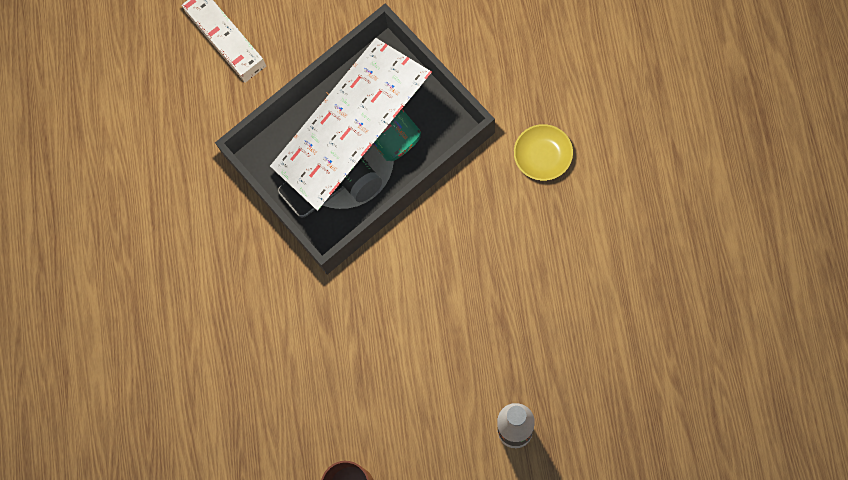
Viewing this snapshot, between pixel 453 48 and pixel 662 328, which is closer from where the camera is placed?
pixel 662 328

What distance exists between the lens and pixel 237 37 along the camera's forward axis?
2.33 m

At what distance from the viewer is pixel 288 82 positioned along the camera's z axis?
2.26m

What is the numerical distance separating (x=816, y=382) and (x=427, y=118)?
825mm

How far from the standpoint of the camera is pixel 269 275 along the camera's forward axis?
2251 millimetres

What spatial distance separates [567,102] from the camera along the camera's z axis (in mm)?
2298

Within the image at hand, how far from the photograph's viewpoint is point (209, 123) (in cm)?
233.0

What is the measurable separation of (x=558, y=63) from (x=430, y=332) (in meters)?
0.55

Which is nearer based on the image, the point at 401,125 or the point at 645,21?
the point at 401,125

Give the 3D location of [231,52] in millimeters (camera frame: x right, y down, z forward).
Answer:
(-355, -346, 2321)

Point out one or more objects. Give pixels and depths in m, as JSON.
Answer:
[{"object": "bottle", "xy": [515, 425], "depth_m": 1.934}]

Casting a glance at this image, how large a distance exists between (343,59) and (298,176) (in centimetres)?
27.8

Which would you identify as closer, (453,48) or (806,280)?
(806,280)

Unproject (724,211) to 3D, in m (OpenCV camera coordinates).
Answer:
(0.532, -0.051, 2.229)

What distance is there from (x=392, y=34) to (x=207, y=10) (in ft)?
1.14

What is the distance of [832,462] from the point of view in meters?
2.11

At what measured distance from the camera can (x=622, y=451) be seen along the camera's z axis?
213.6 centimetres

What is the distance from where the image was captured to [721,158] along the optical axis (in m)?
2.25
